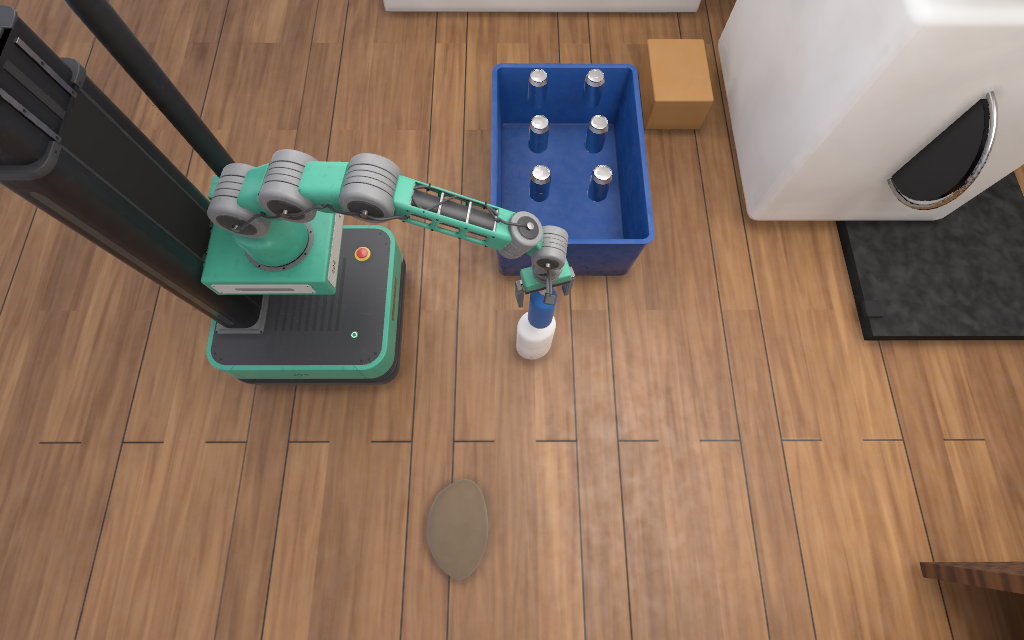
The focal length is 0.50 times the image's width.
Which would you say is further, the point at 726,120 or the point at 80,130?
the point at 726,120

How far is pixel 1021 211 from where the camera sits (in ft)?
6.233

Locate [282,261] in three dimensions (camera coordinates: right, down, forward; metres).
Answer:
(-0.525, -0.134, 1.203)

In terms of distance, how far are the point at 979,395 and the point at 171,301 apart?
2.726 m

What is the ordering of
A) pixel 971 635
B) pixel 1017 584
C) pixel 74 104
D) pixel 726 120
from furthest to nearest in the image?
pixel 726 120 → pixel 971 635 → pixel 1017 584 → pixel 74 104

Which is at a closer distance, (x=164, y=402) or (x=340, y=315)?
(x=340, y=315)

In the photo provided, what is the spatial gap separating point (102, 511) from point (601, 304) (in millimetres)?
1685

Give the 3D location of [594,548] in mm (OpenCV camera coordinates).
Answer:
(245, 678, 1559)

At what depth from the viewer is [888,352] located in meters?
1.770

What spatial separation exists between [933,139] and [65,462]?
271.9cm

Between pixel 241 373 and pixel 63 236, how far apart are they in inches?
40.63

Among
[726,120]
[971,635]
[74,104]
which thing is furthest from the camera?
[726,120]

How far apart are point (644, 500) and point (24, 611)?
1814 mm

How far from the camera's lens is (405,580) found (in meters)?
1.527

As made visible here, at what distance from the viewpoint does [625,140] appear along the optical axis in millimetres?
1892

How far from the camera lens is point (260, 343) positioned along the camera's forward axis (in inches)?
59.09

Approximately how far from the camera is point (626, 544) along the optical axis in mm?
1563

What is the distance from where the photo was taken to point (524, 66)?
5.957 feet

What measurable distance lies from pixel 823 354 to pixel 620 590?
40.16 inches

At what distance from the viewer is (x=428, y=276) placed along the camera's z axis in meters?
1.852

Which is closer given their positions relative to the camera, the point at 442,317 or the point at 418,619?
the point at 418,619

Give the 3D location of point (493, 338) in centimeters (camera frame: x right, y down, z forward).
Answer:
(-6.3, 6.3, 177.7)

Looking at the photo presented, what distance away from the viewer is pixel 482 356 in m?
1.755
